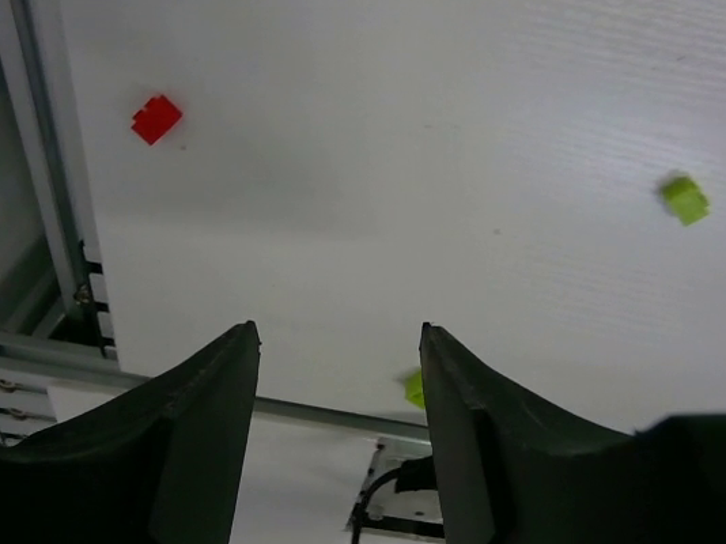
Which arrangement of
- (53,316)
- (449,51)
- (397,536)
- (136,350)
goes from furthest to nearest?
(397,536)
(53,316)
(136,350)
(449,51)

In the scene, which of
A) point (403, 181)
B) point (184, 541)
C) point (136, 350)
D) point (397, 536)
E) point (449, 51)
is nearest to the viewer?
point (184, 541)

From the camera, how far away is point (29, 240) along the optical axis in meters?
0.317

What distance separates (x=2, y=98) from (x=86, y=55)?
11.1cm

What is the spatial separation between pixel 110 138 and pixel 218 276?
76 millimetres

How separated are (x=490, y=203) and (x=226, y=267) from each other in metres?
0.121

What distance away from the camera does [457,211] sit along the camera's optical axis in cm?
21.6

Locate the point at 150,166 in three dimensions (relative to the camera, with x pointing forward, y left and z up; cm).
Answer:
(21.3, 8.6, 4.2)

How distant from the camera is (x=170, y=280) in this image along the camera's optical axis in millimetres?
254

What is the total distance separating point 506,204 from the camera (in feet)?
0.696

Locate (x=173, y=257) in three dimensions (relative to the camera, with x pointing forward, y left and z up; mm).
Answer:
(244, 87, 7)

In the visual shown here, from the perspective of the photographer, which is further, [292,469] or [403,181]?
[292,469]

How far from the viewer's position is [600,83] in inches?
7.02

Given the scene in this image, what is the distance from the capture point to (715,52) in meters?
0.169

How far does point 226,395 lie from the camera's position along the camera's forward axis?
11.9 cm

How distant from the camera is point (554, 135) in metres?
0.192

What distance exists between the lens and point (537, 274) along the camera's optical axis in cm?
23.4

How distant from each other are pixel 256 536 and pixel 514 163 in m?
0.361

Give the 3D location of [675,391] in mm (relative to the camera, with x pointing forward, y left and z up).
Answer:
(279, -164, -63)

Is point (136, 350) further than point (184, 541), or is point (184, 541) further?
point (136, 350)

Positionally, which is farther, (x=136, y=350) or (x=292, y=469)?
(x=292, y=469)

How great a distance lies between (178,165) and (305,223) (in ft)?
0.183

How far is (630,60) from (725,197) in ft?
0.237
